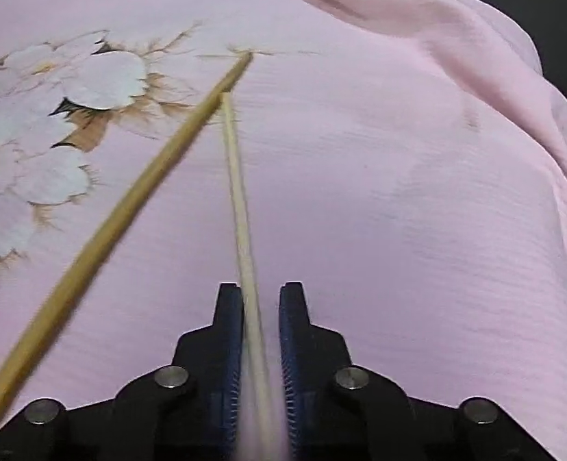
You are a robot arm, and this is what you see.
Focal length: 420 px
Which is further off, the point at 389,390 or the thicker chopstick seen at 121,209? The thicker chopstick seen at 121,209, it's more distant.
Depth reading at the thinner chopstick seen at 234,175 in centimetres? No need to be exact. The thinner chopstick seen at 234,175 sits about 17 cm away.
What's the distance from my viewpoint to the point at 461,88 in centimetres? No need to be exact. The camera is 24 cm from the point at 461,88.
